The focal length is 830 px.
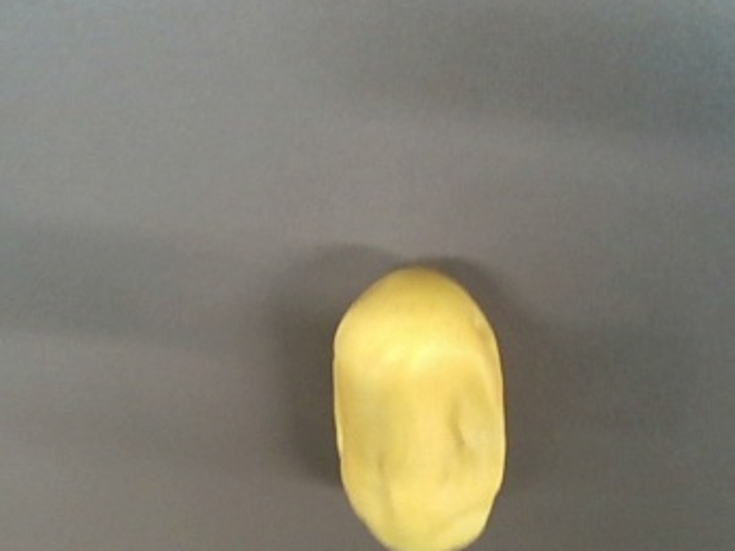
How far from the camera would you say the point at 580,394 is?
273 mm

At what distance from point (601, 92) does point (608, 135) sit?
1.3 centimetres

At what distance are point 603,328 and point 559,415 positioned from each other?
0.03 metres

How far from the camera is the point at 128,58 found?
0.24m

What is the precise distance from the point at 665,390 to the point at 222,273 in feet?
0.49

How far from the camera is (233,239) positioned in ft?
0.84

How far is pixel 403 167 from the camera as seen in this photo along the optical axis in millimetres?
248

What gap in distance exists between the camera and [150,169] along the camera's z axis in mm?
249

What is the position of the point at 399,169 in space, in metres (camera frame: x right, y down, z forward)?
(0.009, -0.031, 0.248)

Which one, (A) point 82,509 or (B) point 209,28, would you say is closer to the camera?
(B) point 209,28

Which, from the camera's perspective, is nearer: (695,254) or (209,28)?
(209,28)

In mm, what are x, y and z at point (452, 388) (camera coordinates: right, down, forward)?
(22, 29, 212)

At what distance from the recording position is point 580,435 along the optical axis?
27.8 cm

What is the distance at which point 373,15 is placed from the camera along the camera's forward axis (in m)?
0.23

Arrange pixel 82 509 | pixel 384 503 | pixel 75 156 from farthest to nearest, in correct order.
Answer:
pixel 82 509, pixel 75 156, pixel 384 503

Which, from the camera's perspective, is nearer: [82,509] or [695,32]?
[695,32]

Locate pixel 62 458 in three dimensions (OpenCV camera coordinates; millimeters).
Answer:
(-106, 64, 284)

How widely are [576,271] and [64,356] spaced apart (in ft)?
0.55

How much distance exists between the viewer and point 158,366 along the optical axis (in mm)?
271

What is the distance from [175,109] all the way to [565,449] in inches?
6.62

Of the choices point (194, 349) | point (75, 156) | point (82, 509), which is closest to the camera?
point (75, 156)

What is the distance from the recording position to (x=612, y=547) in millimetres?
293

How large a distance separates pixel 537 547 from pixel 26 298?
0.20 metres
